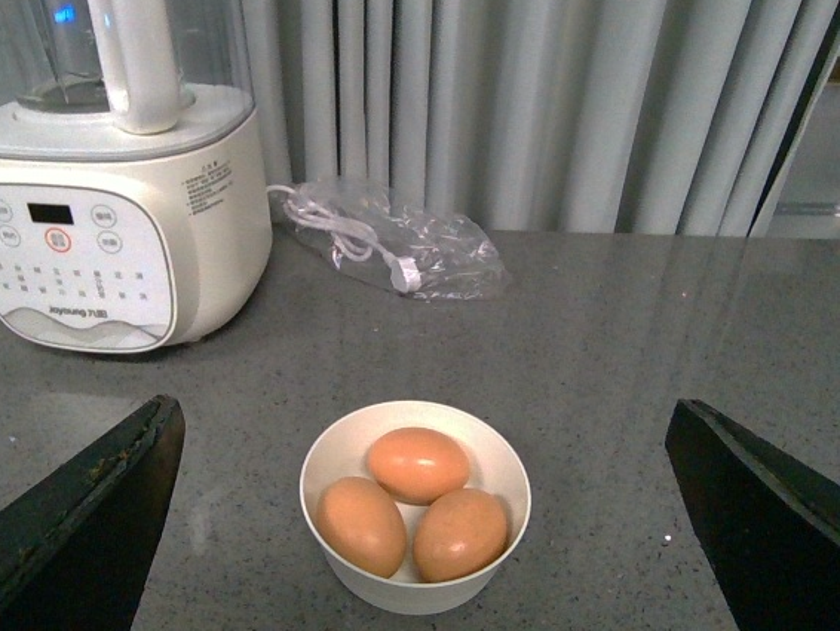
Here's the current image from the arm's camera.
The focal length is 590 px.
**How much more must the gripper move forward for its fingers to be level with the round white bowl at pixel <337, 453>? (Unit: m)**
0.167

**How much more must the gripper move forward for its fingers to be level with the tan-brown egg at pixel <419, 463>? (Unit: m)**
0.153

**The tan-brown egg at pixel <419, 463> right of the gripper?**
Yes

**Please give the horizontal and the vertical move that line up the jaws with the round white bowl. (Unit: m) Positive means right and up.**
(-0.025, -0.183)

